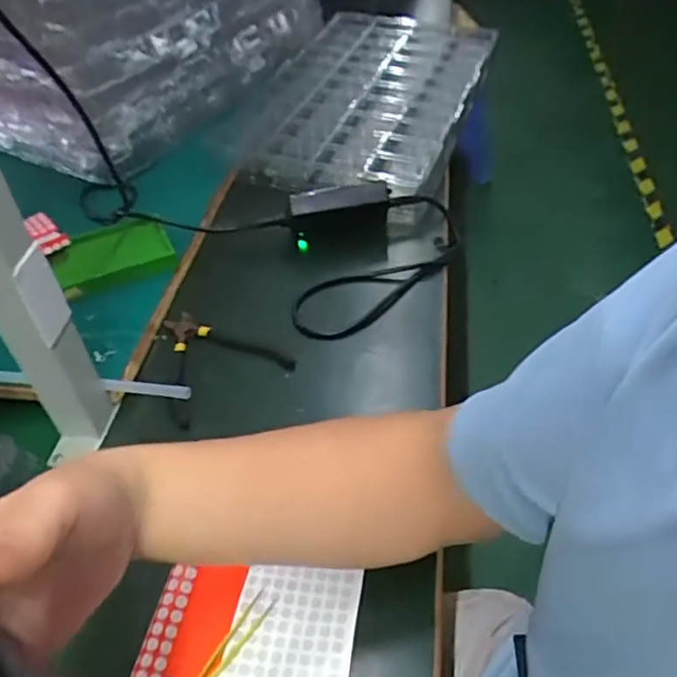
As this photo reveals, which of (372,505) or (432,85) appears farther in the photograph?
(432,85)

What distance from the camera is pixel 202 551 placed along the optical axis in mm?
362

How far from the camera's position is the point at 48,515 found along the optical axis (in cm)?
26.0

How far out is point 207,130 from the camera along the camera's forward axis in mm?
913

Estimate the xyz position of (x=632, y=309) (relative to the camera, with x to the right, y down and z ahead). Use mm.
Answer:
(126, -13, 279)

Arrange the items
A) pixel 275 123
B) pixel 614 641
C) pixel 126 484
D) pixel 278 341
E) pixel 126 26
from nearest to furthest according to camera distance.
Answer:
pixel 614 641 → pixel 126 484 → pixel 278 341 → pixel 126 26 → pixel 275 123

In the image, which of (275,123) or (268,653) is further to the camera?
(275,123)

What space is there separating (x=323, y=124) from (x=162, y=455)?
2.105 feet

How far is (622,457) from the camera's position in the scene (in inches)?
10.57

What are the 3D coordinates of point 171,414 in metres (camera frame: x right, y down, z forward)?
(-0.148, 0.068, 0.567)

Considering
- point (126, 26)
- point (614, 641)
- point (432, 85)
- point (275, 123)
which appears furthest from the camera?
point (432, 85)

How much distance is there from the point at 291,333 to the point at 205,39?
49.7 centimetres

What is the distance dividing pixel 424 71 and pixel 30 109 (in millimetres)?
597

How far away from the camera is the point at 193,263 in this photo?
0.72 meters

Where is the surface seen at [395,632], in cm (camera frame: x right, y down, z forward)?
(3.9, 20.3, 44.3)

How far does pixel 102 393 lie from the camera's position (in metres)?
0.58

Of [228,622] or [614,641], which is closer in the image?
[614,641]

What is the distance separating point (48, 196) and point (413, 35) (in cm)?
65.2

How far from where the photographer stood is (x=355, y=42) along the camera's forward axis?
3.754 ft

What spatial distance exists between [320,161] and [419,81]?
311 millimetres

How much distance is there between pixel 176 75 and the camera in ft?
2.91

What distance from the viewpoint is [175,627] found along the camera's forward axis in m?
0.43

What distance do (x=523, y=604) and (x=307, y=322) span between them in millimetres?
370
